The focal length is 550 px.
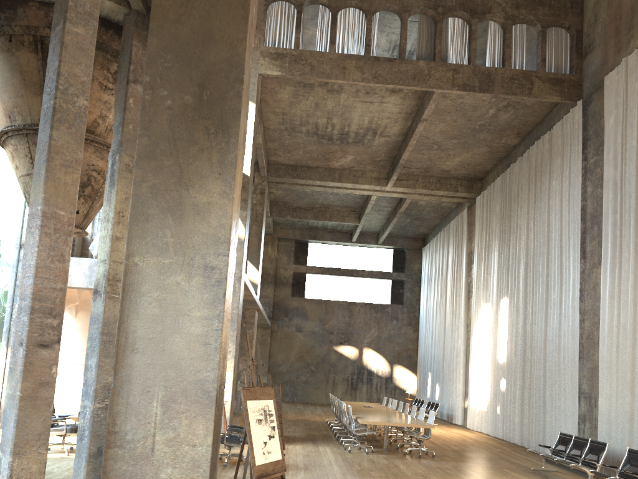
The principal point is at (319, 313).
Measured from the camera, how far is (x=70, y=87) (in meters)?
5.23

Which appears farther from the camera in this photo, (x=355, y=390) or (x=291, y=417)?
(x=355, y=390)

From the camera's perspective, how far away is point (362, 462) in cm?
1097

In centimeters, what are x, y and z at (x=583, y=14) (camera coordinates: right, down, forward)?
(665, -753, 1377)

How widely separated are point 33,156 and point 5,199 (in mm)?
52207

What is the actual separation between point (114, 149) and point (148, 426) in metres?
3.72

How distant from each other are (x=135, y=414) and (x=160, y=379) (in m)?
0.43

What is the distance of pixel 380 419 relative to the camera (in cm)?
1245

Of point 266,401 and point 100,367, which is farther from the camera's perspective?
point 100,367

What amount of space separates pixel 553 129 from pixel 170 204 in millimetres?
12360

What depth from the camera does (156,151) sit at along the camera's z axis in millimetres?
5904

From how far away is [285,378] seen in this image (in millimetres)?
29166

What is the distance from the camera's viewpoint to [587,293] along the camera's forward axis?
41.3ft

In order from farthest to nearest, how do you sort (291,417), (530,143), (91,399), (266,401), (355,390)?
1. (355,390)
2. (291,417)
3. (530,143)
4. (91,399)
5. (266,401)

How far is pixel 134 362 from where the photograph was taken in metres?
5.67

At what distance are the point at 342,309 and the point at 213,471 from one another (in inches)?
947

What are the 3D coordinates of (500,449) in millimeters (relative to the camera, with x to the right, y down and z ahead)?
(4887, 3649, 14733)

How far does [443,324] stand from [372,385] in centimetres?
671

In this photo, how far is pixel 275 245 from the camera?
2952 centimetres

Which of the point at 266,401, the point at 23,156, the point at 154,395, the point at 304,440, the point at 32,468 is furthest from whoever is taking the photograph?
the point at 304,440

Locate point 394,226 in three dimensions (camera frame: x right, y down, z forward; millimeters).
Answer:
(3852, -4454, 28092)

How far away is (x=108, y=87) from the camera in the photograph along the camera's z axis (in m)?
7.85

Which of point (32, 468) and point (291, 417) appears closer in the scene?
point (32, 468)
